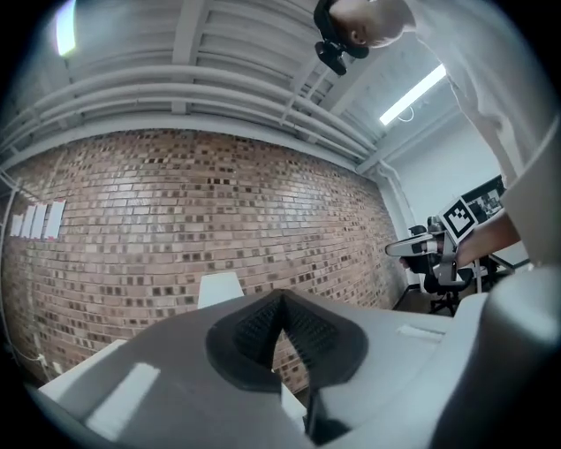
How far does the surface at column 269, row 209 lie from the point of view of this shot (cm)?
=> 103.6
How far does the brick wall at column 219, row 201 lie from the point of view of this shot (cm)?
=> 87.4
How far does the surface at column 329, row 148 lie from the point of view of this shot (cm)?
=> 200.0
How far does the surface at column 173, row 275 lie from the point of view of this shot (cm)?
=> 60.3
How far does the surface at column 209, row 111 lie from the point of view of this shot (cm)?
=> 113.8
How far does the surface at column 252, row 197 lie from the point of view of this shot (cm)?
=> 100.2
